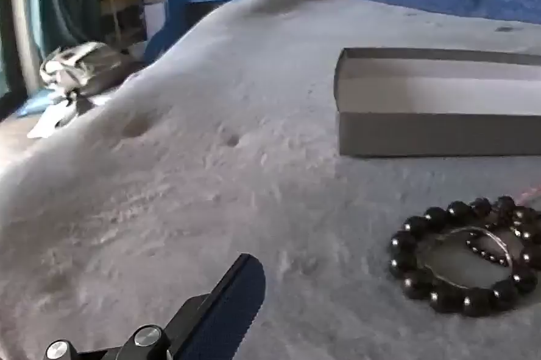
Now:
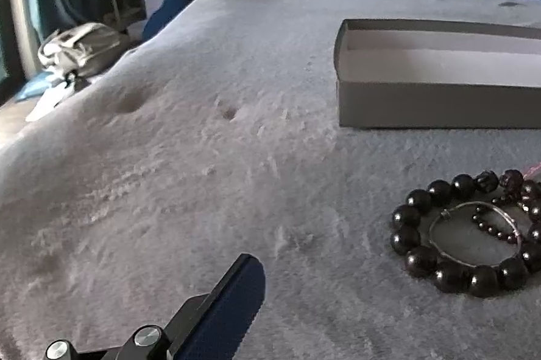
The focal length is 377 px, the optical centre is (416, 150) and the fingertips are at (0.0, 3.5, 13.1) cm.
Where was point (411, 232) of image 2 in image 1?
[408, 257]
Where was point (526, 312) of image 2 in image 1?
[516, 331]
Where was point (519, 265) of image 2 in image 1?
[510, 287]
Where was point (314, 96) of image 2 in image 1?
[314, 124]
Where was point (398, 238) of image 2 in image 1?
[395, 262]
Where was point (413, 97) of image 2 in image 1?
[410, 126]
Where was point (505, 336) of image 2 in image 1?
[496, 353]
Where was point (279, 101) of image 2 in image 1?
[281, 128]
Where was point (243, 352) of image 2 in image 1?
out of view
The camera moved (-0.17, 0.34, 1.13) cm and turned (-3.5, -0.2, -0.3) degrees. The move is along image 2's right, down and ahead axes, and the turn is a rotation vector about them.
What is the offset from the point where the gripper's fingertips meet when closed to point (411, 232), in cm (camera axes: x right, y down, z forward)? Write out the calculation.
Same point in image 1: (408, 257)
Lens distortion: small
Without the rotation = (408, 257) rotated by (3.5, 0.2, 0.3) degrees = (409, 232)
Shift in x = 409 − 411 = -2 px, too small to triangulate
Estimated depth ≈ 17.5 cm
Right of the camera = (x − centre x) × depth / focal length = (411 − 416) × 17.5 / 377 = -0.2 cm
Down from the camera = (y − centre y) × depth / focal length = (232 − 150) × 17.5 / 377 = 3.8 cm
Offset = (right, down, depth) − fingertips = (-0.2, 3.8, 17.5) − (0.0, 3.5, 13.1) = (-0.2, 0.3, 4.4) cm
Between the fingers? no
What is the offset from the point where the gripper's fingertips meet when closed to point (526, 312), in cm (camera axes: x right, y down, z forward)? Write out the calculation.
Same point in image 1: (516, 331)
Lens distortion: significant, but it mostly cancels in the depth
Without the rotation = (516, 331) rotated by (3.5, 0.2, 0.3) degrees = (514, 304)
Shift in x = 514 − 526 = -12 px
Pixels from centre = 514 − 416 = 98 px
Depth = (focal length × move right − pixels from centre × move ahead) / shift = (377 × (-0.17) − 98 × 1.13) / (-12) = (-64.09 − 110.74) / (-12) = -174.83 / (-12) = 14.6 cm
Right of the camera ≈ 4.7 cm
Down from the camera ≈ 7.0 cm
Offset = (right, down, depth) − fingertips = (4.7, 7.0, 14.6) − (0.0, 3.5, 13.1) = (4.7, 3.5, 1.5) cm
Between the fingers? no
